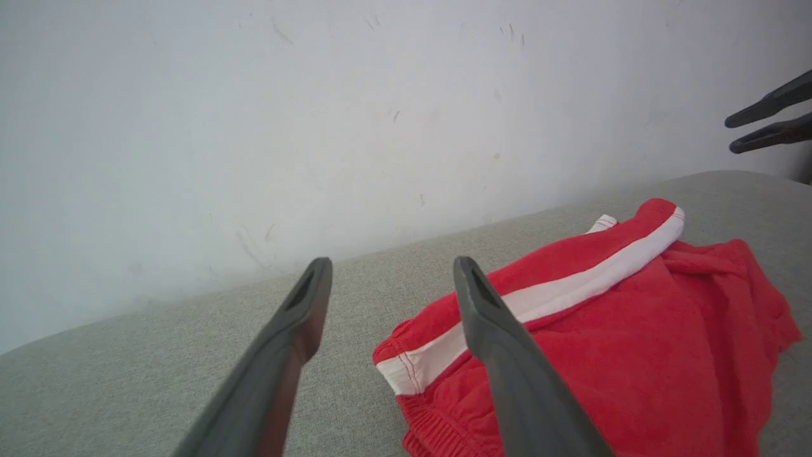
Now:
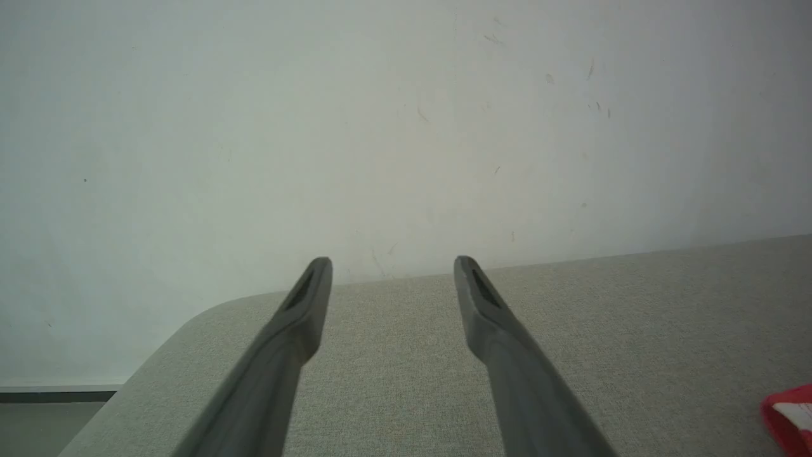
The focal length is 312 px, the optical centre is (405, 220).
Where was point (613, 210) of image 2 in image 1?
[525, 159]
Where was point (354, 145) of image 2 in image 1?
[177, 84]
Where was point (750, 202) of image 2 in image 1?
[647, 141]
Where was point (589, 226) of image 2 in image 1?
[502, 179]
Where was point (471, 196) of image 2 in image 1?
[366, 153]
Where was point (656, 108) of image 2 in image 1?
[571, 35]
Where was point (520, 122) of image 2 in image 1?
[420, 50]
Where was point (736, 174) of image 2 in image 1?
[638, 113]
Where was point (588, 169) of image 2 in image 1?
[500, 111]
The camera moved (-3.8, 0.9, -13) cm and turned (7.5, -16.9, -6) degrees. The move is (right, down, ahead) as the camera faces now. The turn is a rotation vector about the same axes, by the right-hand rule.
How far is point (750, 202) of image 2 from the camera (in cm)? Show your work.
Same point in image 1: (647, 141)
Lens distortion: too large to triangulate
Depth by eye ≈ 55.9 cm
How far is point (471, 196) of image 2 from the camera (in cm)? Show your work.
Same point in image 1: (366, 153)
Lens distortion: small
With the camera's turn undone = (366, 153) rotated by (-7.5, 16.9, 6) degrees = (464, 196)
Shift in x = 464 - 471 = -7 px, too small to triangulate
Depth by eye ≈ 56.6 cm
